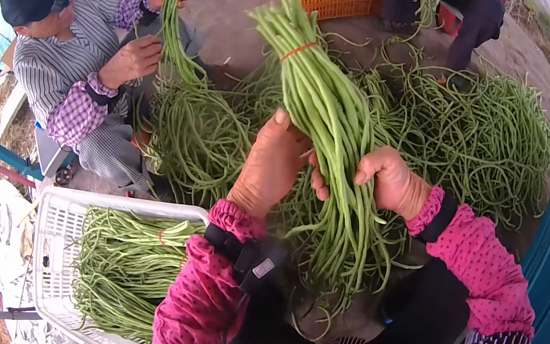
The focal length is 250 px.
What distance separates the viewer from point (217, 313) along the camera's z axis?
0.272 m

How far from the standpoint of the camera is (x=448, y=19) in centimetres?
79.8

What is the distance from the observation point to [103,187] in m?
0.869

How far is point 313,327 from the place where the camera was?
650 mm

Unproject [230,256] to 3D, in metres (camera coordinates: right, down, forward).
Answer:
(-0.050, 0.099, 0.277)

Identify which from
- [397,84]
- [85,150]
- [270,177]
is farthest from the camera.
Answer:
[397,84]

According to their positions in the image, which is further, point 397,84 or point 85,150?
point 397,84

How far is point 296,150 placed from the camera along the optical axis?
0.335 m

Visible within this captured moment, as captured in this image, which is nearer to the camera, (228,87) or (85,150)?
(85,150)

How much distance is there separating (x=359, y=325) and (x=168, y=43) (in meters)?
0.939

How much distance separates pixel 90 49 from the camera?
0.514 meters

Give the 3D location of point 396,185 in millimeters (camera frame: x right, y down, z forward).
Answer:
(145, 18, 277)

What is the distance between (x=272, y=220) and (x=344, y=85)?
53.9cm

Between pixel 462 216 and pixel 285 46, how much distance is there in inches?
11.50

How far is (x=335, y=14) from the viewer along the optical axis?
3.182 ft

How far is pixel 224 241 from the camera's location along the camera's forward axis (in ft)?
0.940

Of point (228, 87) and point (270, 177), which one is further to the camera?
point (228, 87)

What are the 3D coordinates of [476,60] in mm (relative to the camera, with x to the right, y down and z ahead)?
(977, -505, 830)

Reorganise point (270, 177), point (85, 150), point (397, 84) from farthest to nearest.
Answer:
1. point (397, 84)
2. point (85, 150)
3. point (270, 177)

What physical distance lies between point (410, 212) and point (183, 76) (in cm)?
64.1

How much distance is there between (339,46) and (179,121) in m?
0.699

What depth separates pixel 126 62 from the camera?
1.348ft

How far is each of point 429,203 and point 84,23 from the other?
894 mm
